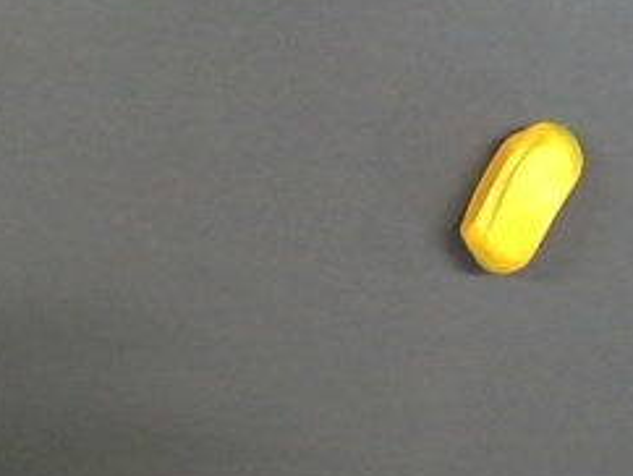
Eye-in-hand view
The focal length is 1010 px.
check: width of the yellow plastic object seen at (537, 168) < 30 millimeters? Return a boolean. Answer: False
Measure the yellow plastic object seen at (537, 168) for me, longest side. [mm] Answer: 80 millimeters.
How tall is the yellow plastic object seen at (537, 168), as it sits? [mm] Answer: 44 millimeters.
